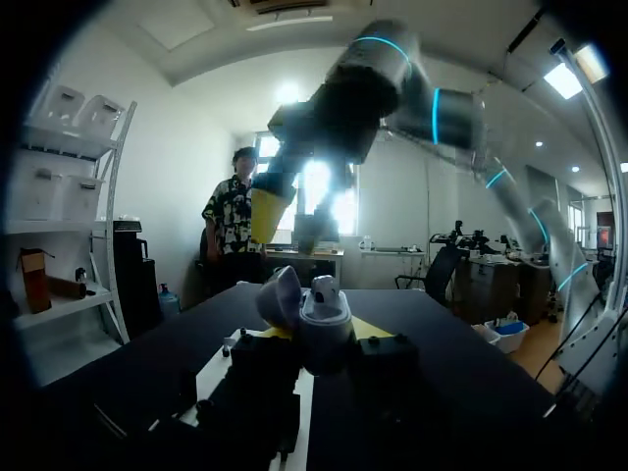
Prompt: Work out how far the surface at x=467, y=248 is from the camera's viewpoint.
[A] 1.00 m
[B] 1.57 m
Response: [B]

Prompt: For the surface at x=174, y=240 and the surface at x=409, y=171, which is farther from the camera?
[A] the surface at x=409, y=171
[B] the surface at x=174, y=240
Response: [A]

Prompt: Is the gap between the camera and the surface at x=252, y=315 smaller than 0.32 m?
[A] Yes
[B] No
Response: [B]

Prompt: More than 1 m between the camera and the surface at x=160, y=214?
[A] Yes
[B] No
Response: [A]

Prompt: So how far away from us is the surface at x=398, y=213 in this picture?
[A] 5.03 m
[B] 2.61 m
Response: [B]

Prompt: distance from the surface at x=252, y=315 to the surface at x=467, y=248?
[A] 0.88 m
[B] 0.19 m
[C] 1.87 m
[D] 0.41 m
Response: [C]

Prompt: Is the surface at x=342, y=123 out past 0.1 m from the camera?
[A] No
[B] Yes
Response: [B]

